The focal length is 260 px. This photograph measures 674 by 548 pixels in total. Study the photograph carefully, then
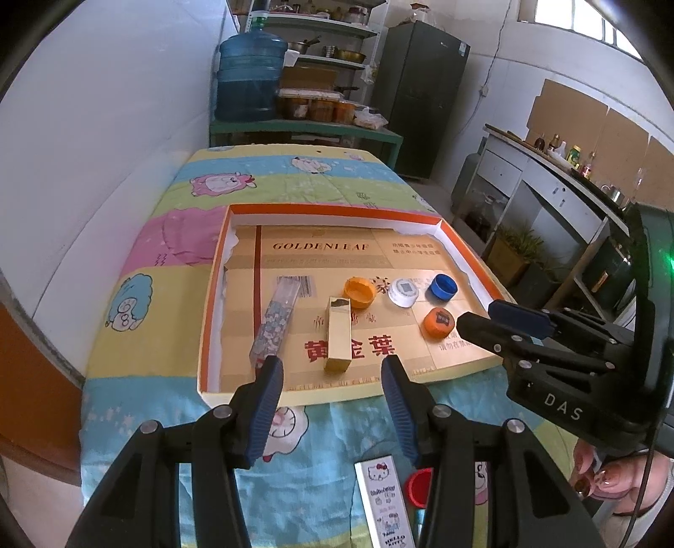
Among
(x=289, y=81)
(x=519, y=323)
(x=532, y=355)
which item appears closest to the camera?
(x=532, y=355)

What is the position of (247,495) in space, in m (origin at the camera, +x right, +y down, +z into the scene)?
(-0.054, 0.124, 0.118)

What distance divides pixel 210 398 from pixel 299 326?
0.321ft

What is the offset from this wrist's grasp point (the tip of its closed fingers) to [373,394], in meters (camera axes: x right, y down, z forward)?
(0.029, 0.038, 0.047)

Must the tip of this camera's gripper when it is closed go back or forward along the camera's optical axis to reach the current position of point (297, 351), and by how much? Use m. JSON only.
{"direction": "forward", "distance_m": 0.067}

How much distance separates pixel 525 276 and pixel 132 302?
4.773 feet

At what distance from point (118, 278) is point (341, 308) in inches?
9.70

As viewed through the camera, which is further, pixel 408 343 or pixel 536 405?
pixel 408 343

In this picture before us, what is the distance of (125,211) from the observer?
227mm

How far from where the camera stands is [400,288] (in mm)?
247

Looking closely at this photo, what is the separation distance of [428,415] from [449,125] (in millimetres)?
2597

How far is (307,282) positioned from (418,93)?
2.105 metres

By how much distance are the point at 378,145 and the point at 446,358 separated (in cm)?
216.4

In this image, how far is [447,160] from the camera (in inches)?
78.48

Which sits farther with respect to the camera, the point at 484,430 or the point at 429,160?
the point at 429,160

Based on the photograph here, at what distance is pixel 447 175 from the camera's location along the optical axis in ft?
6.727

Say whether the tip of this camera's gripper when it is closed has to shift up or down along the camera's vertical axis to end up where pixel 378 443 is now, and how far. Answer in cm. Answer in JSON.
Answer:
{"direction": "down", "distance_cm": 6.9}

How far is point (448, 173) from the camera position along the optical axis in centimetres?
202.0

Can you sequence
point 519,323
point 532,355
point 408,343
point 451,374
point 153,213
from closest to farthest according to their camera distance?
point 532,355 → point 519,323 → point 451,374 → point 408,343 → point 153,213

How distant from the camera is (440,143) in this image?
1988 mm

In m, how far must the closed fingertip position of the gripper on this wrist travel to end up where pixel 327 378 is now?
0.062

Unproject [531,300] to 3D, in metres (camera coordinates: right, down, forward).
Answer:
(0.989, 0.031, 1.022)

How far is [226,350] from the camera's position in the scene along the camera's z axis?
18.5 cm

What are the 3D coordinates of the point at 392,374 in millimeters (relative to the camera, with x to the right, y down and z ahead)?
(24, 33, 101)

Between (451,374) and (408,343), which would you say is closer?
(451,374)

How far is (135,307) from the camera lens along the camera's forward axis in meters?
0.192

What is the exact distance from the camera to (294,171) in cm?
46.1
